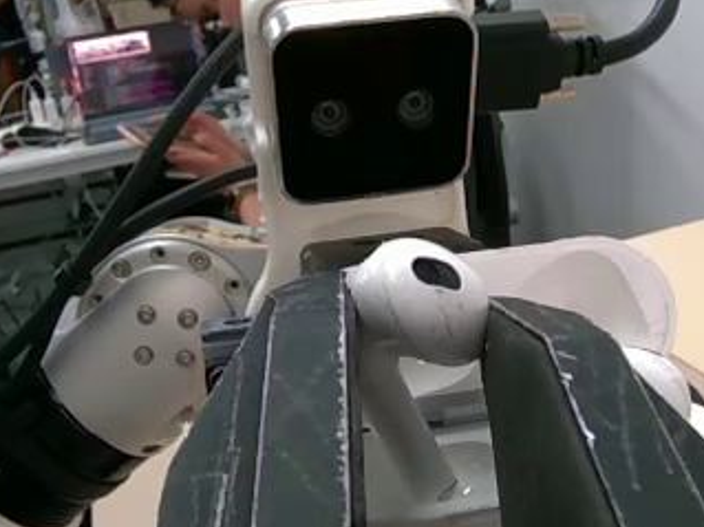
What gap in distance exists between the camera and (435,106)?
163 millimetres

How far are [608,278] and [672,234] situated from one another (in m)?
0.696

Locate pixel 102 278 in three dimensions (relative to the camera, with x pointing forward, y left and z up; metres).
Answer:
(0.249, 0.071, -0.004)

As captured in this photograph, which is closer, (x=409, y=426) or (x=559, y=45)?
(x=409, y=426)

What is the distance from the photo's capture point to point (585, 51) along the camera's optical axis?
200mm

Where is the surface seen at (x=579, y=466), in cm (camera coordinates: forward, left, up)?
(6.6, -1.7, -1.5)

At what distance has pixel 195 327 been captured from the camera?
0.249 metres

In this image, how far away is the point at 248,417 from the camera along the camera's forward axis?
69 mm

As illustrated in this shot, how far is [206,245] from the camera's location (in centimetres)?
24.5

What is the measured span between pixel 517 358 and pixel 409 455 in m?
0.032

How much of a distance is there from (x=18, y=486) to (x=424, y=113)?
0.185 meters

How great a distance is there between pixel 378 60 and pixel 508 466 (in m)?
0.090

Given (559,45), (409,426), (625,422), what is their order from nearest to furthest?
(625,422)
(409,426)
(559,45)

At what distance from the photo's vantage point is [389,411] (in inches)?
4.17

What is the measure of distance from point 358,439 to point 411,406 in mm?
42

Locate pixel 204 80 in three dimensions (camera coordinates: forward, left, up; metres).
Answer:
(0.239, 0.041, 0.050)

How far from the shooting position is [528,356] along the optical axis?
8.1 centimetres

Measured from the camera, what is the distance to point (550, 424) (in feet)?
0.238

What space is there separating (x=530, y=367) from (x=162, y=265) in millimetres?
180

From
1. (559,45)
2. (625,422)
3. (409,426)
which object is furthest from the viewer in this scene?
(559,45)

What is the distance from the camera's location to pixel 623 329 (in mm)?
124
